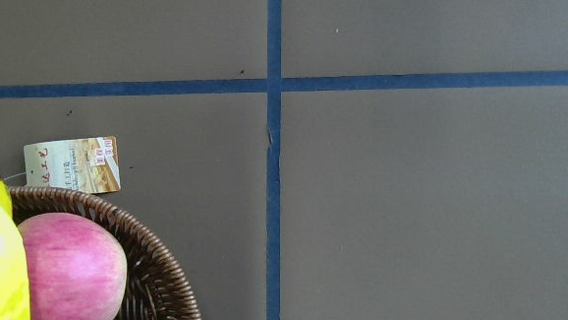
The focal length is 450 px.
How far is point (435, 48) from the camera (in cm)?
31.8
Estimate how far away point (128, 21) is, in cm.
34.4
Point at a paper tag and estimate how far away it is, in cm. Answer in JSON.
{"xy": [82, 163], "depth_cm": 34.5}
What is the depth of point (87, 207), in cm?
30.8
